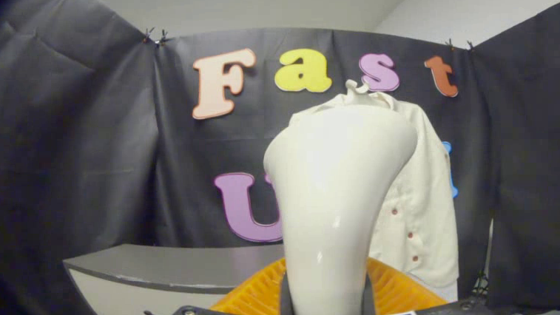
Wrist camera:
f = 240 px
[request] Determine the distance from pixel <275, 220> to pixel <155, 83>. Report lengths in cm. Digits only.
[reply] 79.3
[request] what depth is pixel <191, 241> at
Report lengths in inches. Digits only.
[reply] 32.3
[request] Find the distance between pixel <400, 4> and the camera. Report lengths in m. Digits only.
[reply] 1.802
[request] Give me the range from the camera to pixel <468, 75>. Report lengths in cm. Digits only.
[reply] 101.3
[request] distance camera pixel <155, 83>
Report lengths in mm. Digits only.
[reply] 868
